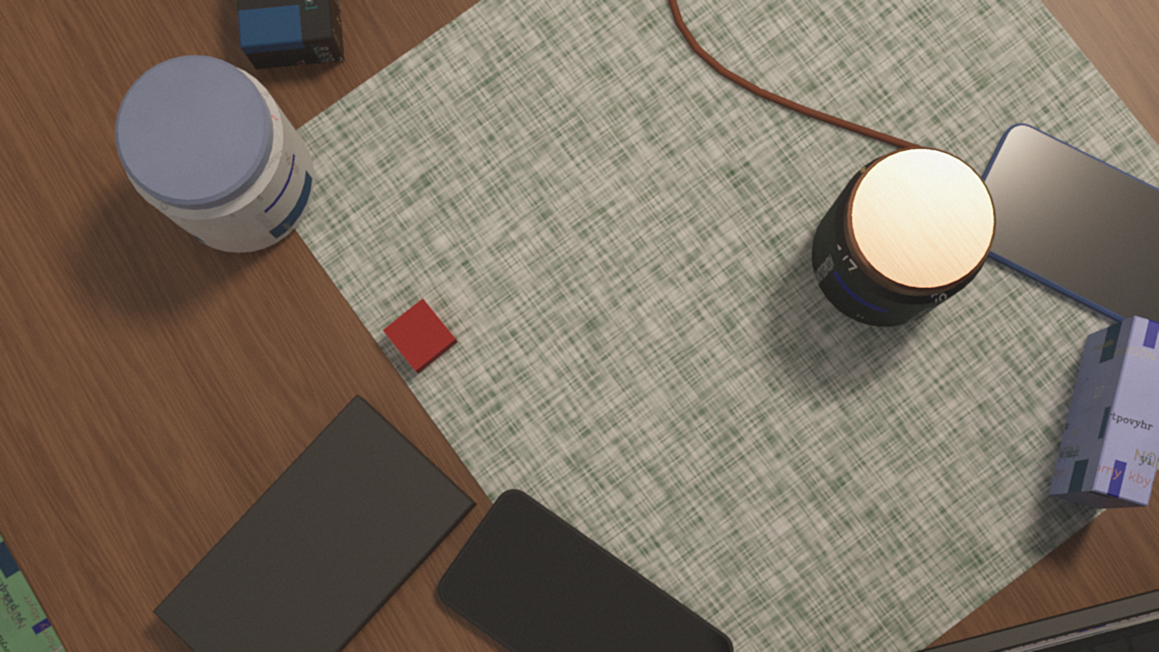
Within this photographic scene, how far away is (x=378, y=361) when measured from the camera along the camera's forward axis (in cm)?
79.7

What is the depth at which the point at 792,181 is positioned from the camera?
0.81 m

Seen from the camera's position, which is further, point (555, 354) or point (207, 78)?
point (555, 354)

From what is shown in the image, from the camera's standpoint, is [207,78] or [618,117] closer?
[207,78]

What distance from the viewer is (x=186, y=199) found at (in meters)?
0.70

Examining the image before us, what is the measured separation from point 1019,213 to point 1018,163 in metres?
0.03

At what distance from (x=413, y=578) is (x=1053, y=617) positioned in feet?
1.09

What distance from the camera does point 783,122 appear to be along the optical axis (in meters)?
0.81

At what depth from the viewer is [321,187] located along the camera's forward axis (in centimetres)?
80.9

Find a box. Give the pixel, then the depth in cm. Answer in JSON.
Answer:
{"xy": [1113, 419], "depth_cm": 71.9}

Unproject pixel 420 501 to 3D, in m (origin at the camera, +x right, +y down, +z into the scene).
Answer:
(-0.079, 0.088, 0.760)

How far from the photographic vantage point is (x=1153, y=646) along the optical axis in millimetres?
761

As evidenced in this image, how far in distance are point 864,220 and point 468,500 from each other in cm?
23.9

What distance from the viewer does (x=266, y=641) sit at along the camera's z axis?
750 mm

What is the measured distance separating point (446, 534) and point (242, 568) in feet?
0.34

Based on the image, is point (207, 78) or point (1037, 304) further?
point (1037, 304)

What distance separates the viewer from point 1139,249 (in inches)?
31.24

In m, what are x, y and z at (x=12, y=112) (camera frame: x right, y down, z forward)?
(-0.305, -0.115, 0.817)
